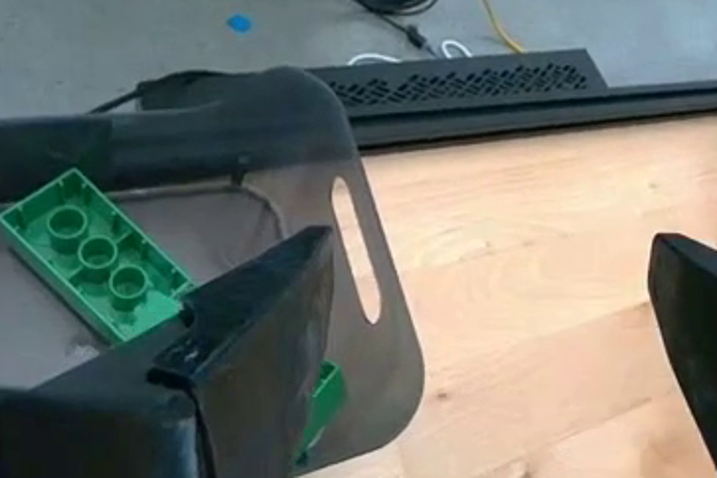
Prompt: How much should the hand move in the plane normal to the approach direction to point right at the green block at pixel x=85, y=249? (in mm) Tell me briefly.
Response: It's 142 mm left and 58 mm down.

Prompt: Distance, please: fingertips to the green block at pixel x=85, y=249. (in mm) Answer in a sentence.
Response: The green block at pixel x=85, y=249 lies roughly 192 mm from the fingertips.

